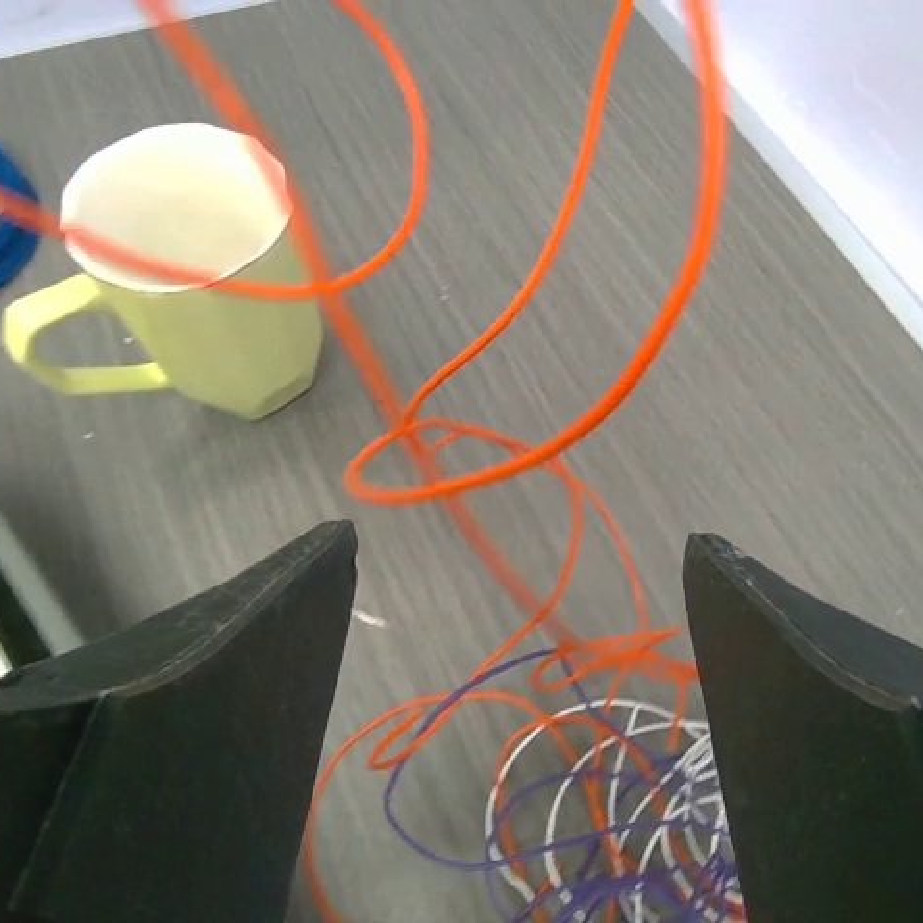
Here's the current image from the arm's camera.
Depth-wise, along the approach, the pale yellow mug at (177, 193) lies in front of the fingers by 20 cm.
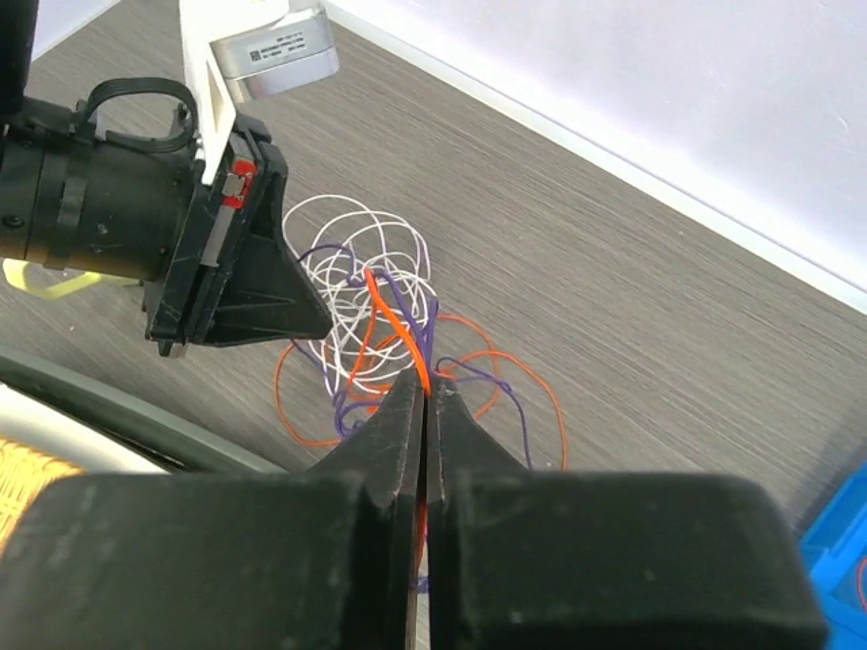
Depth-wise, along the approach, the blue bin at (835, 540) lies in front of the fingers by 3 cm.
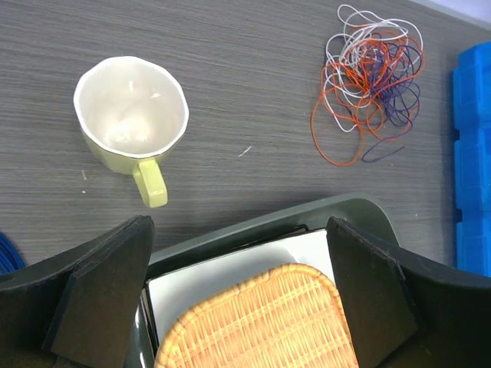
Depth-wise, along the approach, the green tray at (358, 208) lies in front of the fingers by 14 cm.
